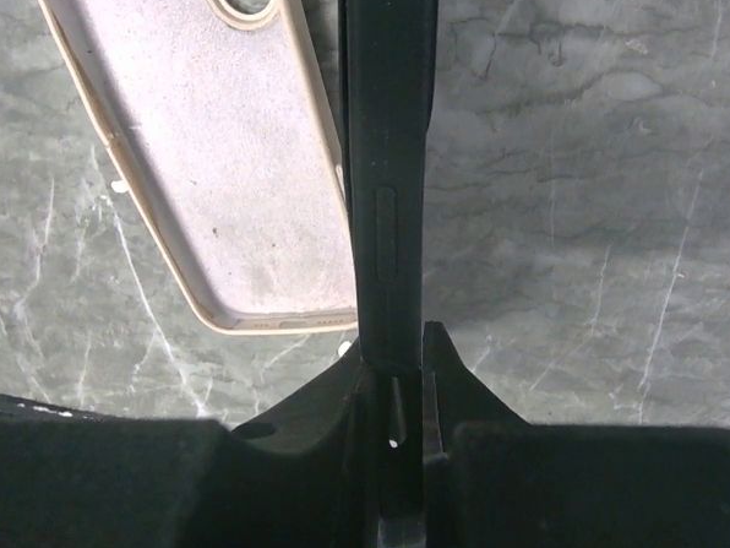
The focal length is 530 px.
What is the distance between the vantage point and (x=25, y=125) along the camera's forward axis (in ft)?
0.673

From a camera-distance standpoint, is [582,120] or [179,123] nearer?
[582,120]

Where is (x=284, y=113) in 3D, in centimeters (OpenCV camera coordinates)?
(-2.5, -5.2, 17.4)

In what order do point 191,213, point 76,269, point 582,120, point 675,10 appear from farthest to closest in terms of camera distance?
point 76,269 > point 191,213 > point 582,120 > point 675,10

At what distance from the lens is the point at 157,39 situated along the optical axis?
0.171 meters

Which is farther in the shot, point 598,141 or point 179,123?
point 179,123

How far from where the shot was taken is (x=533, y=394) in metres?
0.210

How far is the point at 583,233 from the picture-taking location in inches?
6.62

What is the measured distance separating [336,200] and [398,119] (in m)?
0.105

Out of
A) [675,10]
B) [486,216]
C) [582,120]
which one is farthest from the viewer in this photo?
[486,216]

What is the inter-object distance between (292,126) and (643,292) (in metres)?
0.131

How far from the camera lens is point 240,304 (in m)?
0.223

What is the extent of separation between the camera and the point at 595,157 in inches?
6.07

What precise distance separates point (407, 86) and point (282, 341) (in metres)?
0.168

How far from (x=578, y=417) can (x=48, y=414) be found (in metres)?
0.271

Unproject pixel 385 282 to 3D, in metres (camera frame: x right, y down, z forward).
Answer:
(0.004, 0.001, 0.094)

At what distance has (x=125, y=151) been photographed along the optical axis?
0.192 meters

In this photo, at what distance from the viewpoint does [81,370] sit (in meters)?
0.276

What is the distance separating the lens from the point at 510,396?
21.4 cm

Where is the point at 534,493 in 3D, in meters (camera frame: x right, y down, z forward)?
(0.010, 0.013, 0.031)

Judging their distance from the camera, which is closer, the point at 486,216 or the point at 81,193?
the point at 486,216

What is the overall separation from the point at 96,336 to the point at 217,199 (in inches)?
4.27

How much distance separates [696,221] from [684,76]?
0.150 feet
